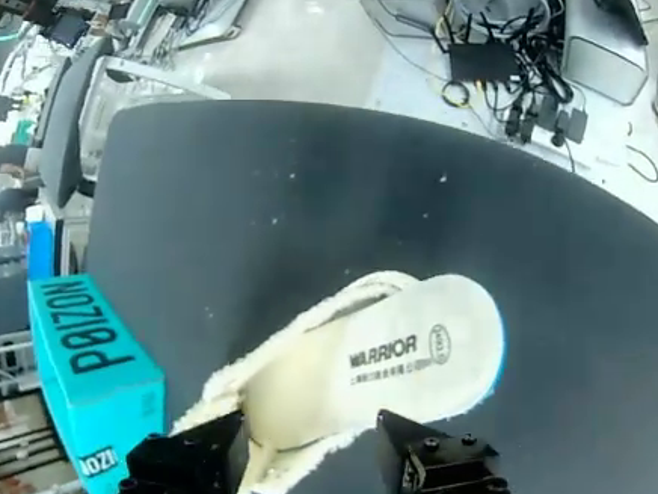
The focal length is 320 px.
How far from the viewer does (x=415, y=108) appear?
873 millimetres

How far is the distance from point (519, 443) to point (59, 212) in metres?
1.48

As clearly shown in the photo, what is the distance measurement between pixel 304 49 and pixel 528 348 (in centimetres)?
137.4

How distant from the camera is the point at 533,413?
0.526 ft

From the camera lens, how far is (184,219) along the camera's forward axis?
352mm

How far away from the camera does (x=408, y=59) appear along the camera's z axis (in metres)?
0.87

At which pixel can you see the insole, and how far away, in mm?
(378, 369), 159 mm

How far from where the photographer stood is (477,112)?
0.77m

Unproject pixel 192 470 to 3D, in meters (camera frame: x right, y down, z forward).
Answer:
(-0.035, 0.055, 0.060)

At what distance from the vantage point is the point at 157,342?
1.284 ft

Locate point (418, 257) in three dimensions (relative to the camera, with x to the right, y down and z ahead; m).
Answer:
(0.061, 0.006, 0.211)

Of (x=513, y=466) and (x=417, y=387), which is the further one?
(x=513, y=466)

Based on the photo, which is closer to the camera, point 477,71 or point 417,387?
point 417,387

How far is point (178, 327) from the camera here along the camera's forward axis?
1.178 ft

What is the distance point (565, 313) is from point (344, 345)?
0.472 ft

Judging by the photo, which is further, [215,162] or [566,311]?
[215,162]

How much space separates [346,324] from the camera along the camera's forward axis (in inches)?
7.30

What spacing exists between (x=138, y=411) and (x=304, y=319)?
0.36m
